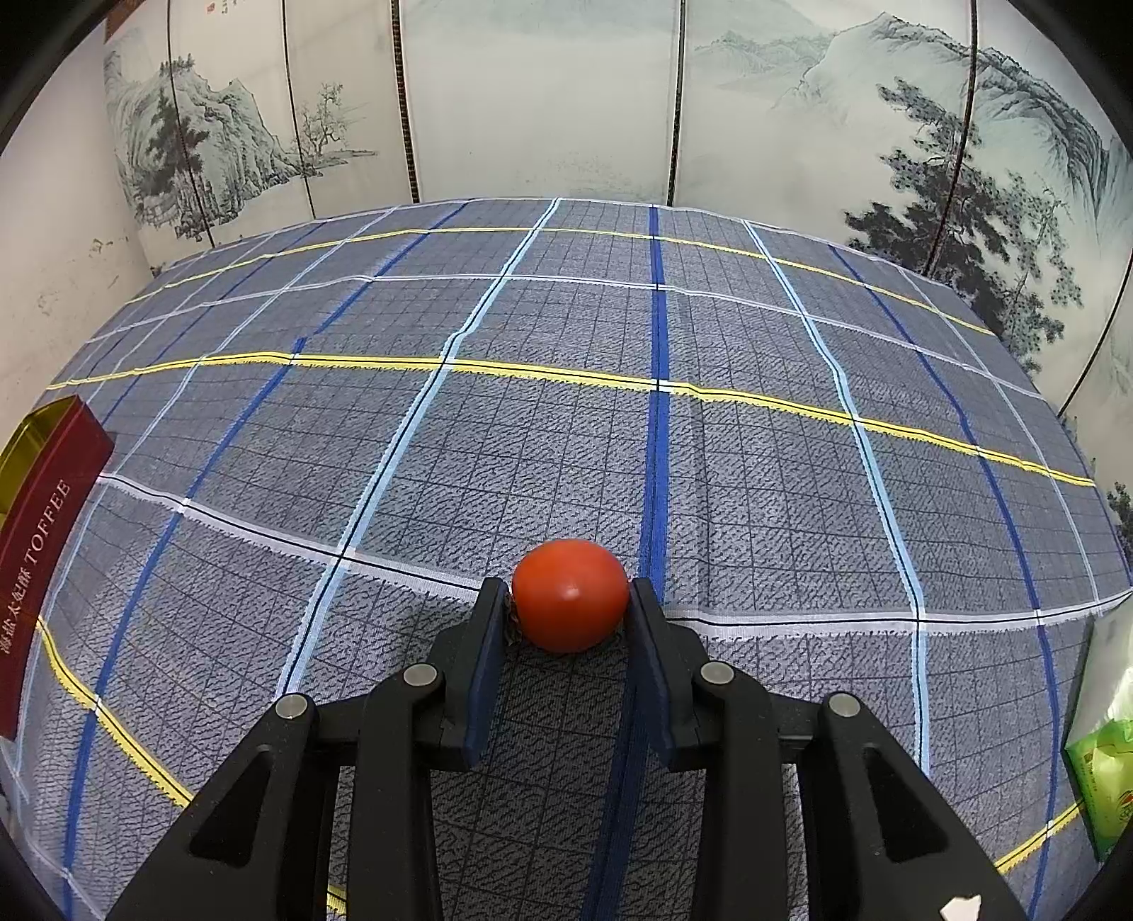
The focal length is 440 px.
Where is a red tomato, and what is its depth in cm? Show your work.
Location: (568, 586)
Endpoints: (513, 596), (628, 596)
Size in pixels = 628 - 513 = 115 px
Physical size ≈ 2.9 cm
Distance from the camera = focal length × physical size / size in pixels = 440 × 2.9 / 115 = 11.1 cm
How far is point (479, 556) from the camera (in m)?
0.137
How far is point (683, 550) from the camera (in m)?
0.137
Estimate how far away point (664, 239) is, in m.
0.324
